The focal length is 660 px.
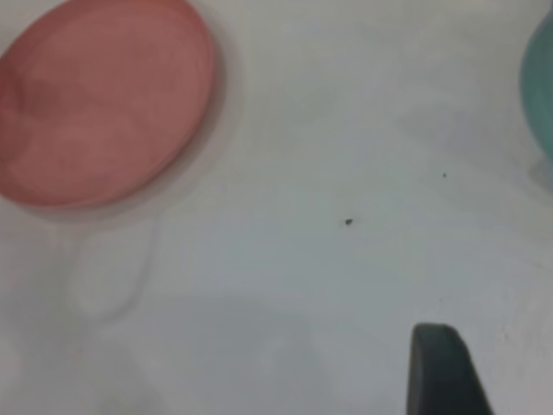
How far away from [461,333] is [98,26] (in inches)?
15.66

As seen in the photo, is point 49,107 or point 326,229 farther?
point 49,107

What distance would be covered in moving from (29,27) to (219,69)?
189 millimetres

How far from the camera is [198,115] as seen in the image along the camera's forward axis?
0.488 metres

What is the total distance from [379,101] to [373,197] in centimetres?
7.4

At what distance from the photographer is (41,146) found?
53.4 cm

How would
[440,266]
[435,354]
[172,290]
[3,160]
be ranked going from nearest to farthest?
[435,354], [440,266], [172,290], [3,160]

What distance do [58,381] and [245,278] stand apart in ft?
0.463

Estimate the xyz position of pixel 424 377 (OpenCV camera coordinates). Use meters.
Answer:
(0.023, 0.026, 0.104)

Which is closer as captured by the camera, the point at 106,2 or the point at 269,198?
the point at 269,198

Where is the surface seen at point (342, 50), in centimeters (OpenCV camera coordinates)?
(4.8, -11.5, 48.7)

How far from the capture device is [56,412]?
0.431 m

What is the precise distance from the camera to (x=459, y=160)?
41.8 cm

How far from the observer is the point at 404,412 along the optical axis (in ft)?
1.190

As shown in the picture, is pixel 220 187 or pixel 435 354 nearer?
pixel 435 354

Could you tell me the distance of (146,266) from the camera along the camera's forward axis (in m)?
0.459

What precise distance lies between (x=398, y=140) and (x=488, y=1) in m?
0.122

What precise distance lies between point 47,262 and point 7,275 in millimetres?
34

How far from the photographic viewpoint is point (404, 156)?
1.418 feet

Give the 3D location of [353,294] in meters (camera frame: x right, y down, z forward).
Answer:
(0.046, 0.052, 0.402)

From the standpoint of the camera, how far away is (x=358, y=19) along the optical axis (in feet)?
1.625

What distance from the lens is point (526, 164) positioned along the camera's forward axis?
1.322 feet

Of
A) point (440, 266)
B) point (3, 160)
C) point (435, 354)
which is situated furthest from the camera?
point (3, 160)
